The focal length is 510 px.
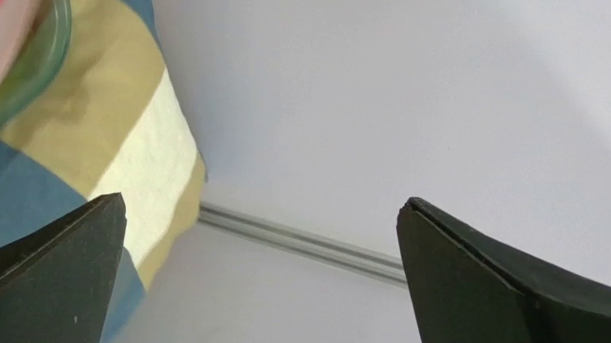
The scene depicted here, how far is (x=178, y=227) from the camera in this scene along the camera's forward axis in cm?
65.4

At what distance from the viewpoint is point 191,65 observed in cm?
69.4

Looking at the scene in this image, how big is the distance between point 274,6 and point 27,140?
12.21 inches

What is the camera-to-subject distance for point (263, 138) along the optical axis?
74.1 cm

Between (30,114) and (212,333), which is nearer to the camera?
(30,114)

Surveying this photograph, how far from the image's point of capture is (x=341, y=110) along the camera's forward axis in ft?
2.15

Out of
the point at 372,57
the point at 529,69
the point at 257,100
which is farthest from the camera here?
the point at 257,100

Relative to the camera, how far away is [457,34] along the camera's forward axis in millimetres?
535

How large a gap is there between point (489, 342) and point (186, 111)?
2.338 ft

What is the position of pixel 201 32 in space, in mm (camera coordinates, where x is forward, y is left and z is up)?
(648, 137, 183)

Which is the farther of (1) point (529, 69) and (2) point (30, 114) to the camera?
(1) point (529, 69)

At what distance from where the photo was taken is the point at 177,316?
2.491 feet

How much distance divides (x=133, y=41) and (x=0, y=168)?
190 millimetres

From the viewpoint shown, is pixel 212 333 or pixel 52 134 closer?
pixel 52 134

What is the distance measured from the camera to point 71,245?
10.5 centimetres

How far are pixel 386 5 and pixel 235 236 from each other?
47.4 centimetres

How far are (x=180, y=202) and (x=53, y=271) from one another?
0.55 m

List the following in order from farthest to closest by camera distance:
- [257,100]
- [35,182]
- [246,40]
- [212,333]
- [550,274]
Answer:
[212,333] > [257,100] > [246,40] > [35,182] > [550,274]

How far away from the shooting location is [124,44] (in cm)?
51.3

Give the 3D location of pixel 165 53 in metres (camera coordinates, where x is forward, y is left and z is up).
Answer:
(0.695, 0.198, 0.166)

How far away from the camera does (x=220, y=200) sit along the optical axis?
2.883 ft

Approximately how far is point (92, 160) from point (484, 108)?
1.391 feet

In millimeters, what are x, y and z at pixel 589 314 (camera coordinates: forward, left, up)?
(65, -34, -17)
